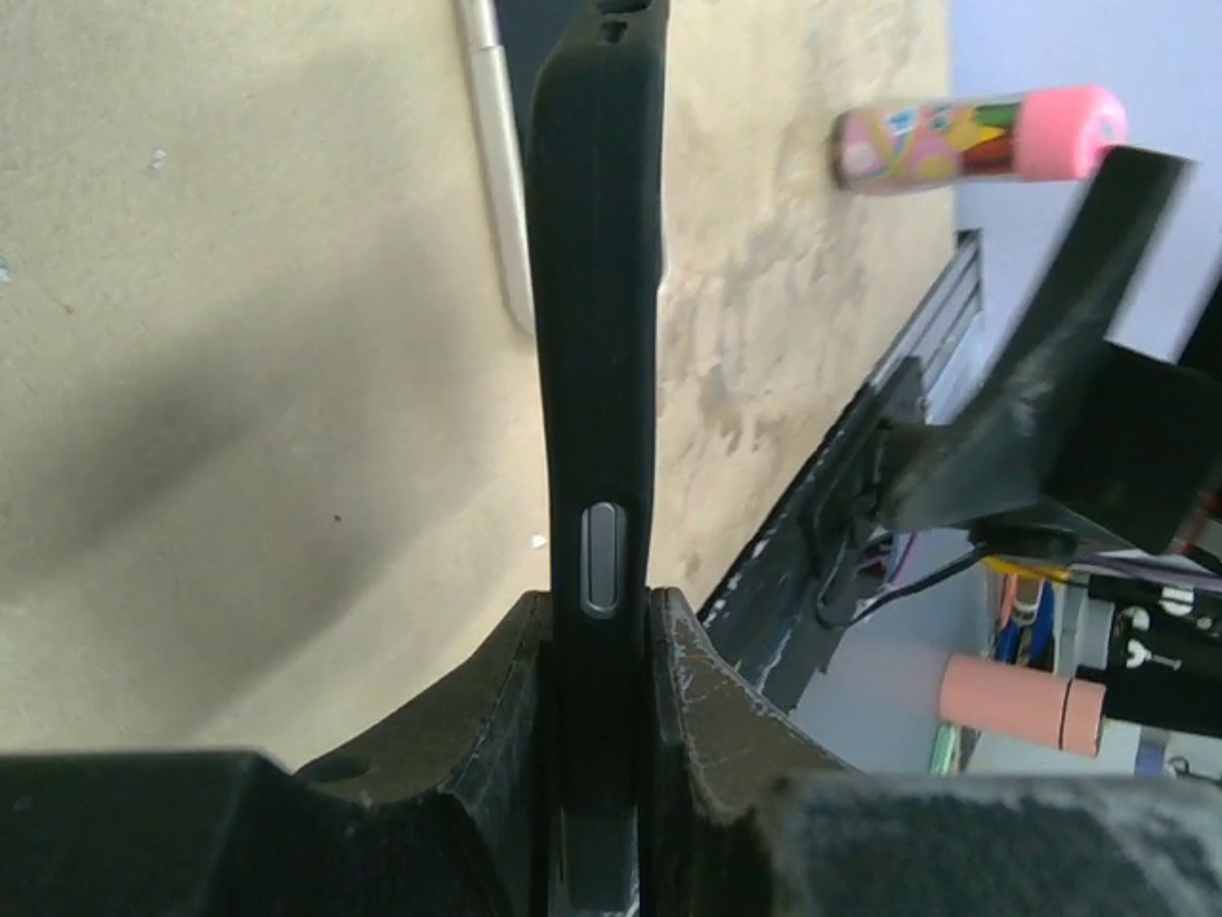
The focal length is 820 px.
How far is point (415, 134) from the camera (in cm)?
21.0
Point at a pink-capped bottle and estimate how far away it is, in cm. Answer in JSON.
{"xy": [1035, 134], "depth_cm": 38.1}
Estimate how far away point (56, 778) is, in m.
0.032
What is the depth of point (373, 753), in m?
0.075
